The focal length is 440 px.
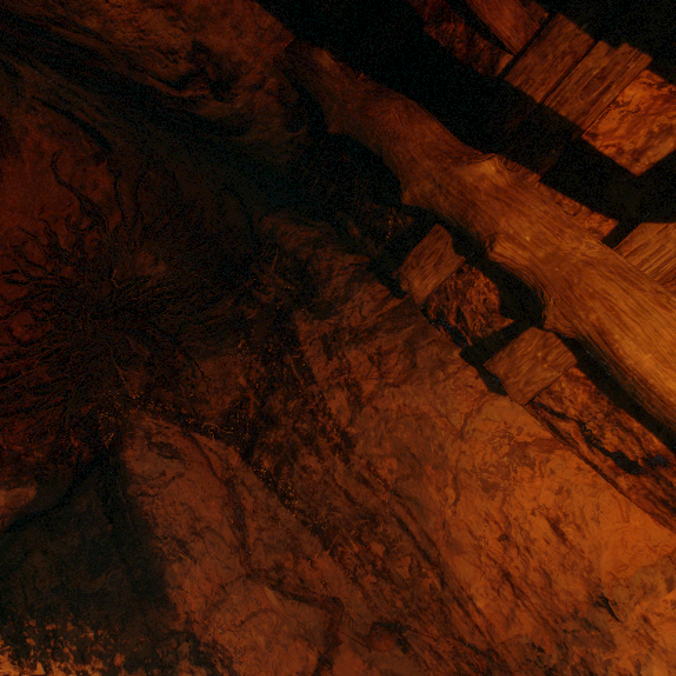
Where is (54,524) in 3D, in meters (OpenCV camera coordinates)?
(-2.14, 1.40, 3.38)

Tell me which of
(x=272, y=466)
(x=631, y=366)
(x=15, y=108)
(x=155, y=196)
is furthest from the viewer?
(x=272, y=466)

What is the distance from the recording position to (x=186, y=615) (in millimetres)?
3559

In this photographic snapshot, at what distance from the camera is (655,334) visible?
1.49 m

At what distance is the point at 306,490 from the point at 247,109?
251 cm

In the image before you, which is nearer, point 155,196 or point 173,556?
point 155,196

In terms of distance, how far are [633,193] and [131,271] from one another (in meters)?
2.86

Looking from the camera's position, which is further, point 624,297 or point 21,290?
point 21,290

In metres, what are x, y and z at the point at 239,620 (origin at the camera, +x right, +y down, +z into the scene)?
(-0.74, 2.07, 3.40)

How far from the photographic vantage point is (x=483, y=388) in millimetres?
2433

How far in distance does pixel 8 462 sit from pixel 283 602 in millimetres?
2055

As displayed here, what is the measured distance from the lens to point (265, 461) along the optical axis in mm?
3107

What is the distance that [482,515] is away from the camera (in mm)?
2357

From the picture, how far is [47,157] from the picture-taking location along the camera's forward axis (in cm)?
227

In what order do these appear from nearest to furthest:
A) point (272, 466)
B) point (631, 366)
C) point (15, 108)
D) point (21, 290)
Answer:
point (631, 366) → point (15, 108) → point (21, 290) → point (272, 466)

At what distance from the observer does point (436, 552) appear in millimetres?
2562

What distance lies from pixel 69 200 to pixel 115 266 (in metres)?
0.49

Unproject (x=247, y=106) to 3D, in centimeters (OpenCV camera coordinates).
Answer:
(-58, -149, 273)

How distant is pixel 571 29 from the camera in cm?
199

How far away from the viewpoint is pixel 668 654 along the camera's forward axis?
6.12 feet

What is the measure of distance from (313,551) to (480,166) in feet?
8.34

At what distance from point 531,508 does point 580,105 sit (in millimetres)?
1884
